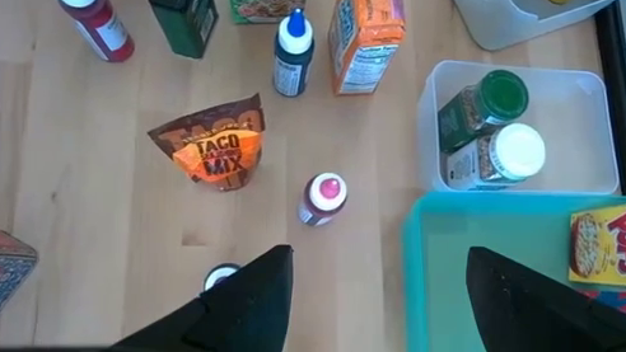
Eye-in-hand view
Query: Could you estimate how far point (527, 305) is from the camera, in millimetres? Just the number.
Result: 73
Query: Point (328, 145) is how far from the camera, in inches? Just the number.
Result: 16.6
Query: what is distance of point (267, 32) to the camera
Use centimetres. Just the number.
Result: 44.4
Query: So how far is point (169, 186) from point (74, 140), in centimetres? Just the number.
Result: 9.5
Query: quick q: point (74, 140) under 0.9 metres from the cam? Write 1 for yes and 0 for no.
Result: 1
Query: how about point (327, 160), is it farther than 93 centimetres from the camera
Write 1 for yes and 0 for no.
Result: 0
